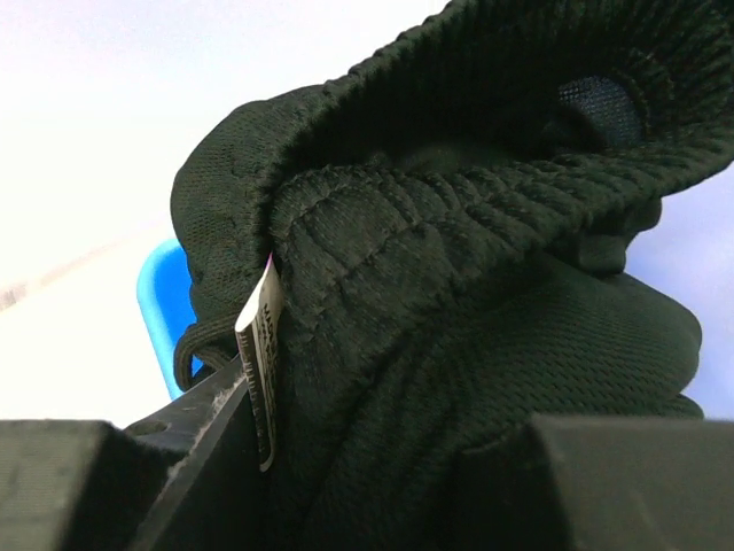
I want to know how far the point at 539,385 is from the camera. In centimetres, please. Around 7.7 cm
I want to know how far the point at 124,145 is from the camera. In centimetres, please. Around 39.8 cm
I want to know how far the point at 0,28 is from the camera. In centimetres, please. Around 29.5 cm
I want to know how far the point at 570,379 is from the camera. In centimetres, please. Around 7.9 cm
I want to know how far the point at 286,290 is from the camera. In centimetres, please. Around 8.8 cm
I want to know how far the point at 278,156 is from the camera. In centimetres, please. Around 9.9 cm
